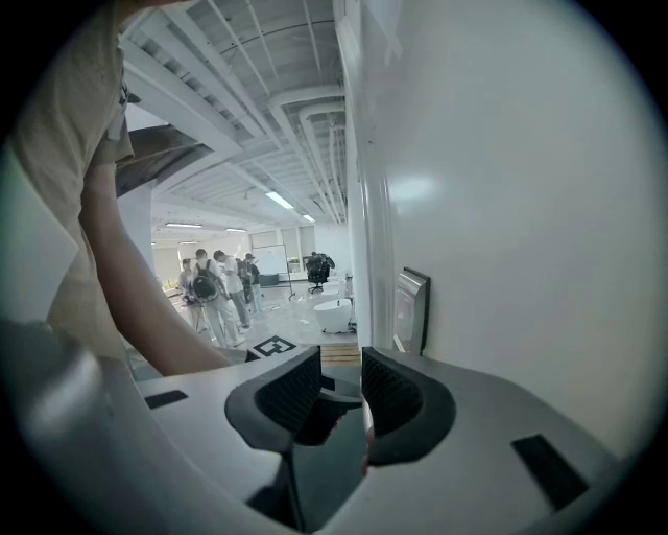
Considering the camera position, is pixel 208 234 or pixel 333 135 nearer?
pixel 333 135

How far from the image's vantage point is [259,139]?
3.947 ft

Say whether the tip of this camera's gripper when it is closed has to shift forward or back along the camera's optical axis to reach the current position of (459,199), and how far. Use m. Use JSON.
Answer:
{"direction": "back", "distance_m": 0.024}

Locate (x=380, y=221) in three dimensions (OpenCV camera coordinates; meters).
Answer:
(0.081, -0.094, 0.286)

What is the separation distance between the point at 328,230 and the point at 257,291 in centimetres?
255.6

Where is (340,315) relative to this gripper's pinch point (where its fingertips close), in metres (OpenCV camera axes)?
(0.055, 0.708, 2.506)

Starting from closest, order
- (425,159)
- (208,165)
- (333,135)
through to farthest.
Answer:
1. (425,159)
2. (333,135)
3. (208,165)

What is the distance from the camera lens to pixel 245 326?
2869 millimetres

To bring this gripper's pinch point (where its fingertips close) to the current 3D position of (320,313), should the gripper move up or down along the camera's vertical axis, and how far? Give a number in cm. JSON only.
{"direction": "down", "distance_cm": 69.9}

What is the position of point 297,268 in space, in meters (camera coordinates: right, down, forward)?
(-1.184, -0.069, 4.558)

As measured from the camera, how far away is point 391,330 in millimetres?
290

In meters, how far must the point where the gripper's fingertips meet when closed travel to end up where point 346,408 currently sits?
0.159

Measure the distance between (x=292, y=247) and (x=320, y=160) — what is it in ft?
10.251

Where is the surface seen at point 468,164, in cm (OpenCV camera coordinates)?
(7.7, -6.2, 6.6)

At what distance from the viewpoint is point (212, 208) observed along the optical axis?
2.908 m

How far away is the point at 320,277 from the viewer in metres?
4.676

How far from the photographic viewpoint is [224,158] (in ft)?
4.333

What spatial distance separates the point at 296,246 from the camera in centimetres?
447.0

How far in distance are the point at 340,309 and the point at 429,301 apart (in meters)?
2.536

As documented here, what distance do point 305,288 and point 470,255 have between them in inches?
188.68

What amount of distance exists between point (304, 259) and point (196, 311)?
3010 millimetres

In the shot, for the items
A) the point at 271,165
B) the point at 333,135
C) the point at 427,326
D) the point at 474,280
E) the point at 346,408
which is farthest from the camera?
the point at 271,165

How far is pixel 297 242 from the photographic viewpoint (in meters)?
4.475

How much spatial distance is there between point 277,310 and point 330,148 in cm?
357.1

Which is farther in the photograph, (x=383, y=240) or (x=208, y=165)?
(x=208, y=165)

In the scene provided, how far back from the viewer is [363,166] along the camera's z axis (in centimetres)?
30.2

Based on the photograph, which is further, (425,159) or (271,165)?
(271,165)
